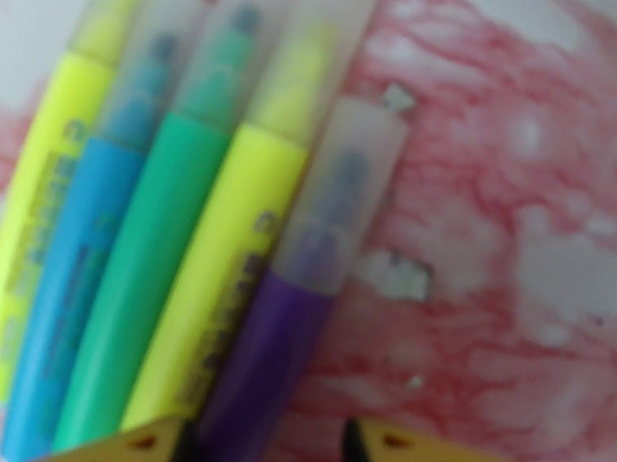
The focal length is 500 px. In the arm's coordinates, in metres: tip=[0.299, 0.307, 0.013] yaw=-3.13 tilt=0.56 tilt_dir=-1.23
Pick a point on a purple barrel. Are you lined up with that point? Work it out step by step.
Purple barrel: pixel (262, 362)
Where the gripper would land: (291, 421)
Error right in the image ≈ -0.004 m
Error up in the image ≈ 0.018 m
Image right, in the arm's axes = (cos(yaw), sin(yaw)) = (cos(-3.13), sin(-3.13)) = (-1.000, -0.012)
Image up, in the arm's axes = (-sin(yaw), cos(yaw)) = (0.012, -1.000)
Move = error right * image right + error up * image up = -0.004 * (-1.000, -0.012) + 0.018 * (0.012, -1.000) = (0.004, -0.018) m
Target = tip + move = (0.299, 0.307) + (0.004, -0.018) = (0.303, 0.289) m
Length of the move = sqrt(0.004^2 + (-0.018)^2) = 0.018 m
Lined up (within 0.02 m)? 0.018 < 0.02, so yes
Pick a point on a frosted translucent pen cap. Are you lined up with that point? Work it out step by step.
Frosted translucent pen cap: pixel (345, 192)
Where the gripper would land: (291, 421)
Error right in the image ≈ 0.012 m
Error up in the image ≈ 0.051 m
Image right, in the arm's axes = (cos(yaw), sin(yaw)) = (cos(-3.13), sin(-3.13)) = (-1.000, -0.012)
Image up, in the arm's axes = (-sin(yaw), cos(yaw)) = (0.012, -1.000)
Move = error right * image right + error up * image up = 0.012 * (-1.000, -0.012) + 0.051 * (0.012, -1.000) = (-0.011, -0.051) m
Target = tip + move = (0.299, 0.307) + (-0.011, -0.051) = (0.288, 0.256) m
Length of the move = sqrt((-0.011)^2 + (-0.051)^2) = 0.052 m
Lined up (within 0.02 m)? 0.052 >= 0.02, so no
